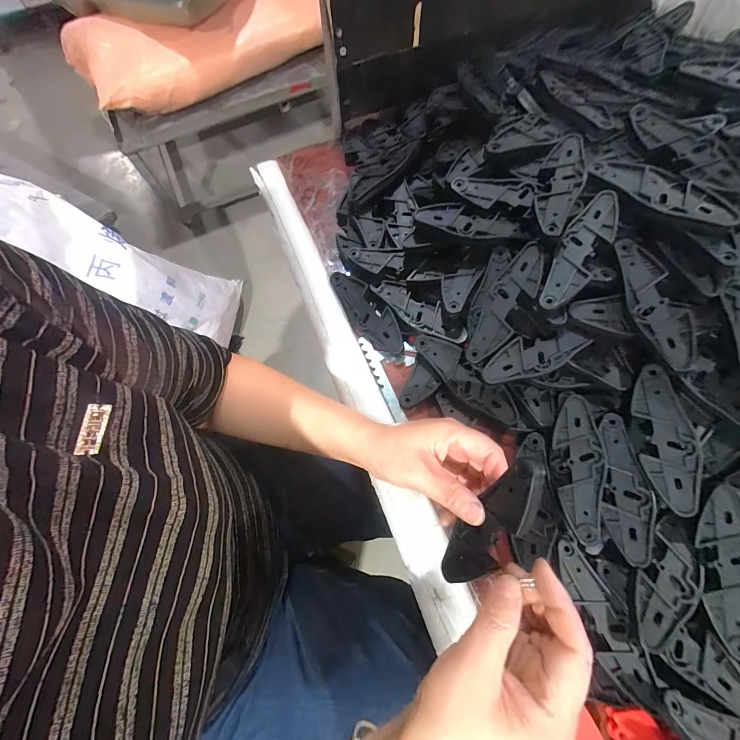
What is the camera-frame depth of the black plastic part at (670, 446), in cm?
29.1
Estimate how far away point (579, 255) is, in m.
0.30
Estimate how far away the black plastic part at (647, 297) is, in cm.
29.1
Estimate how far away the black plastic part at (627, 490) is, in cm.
30.0
